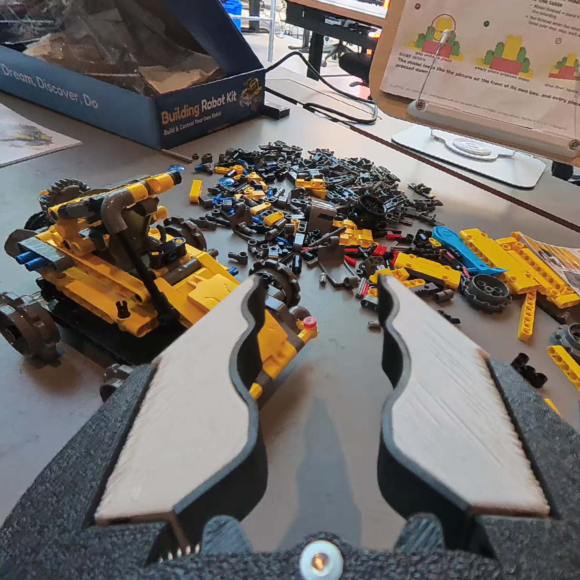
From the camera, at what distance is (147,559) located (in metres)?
0.055

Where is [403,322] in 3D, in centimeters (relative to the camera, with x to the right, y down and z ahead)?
(3.3, 1.0, 10.5)

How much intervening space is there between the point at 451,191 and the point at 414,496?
19.22 inches

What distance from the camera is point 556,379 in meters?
0.246

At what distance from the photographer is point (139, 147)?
47.2 cm

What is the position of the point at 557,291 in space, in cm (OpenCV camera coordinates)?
(22.5, 0.3, 30.3)

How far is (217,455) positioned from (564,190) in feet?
2.139

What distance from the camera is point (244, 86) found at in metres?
0.555

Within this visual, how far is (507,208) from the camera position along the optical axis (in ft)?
1.534

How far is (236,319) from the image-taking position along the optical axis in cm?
11.0

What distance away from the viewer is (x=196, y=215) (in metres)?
0.367

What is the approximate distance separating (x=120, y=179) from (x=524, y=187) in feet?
1.664

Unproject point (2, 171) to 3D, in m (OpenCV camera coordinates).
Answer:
(-0.262, -0.105, 0.390)

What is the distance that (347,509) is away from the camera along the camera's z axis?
0.170 metres

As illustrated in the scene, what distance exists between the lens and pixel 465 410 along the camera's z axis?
0.248 feet
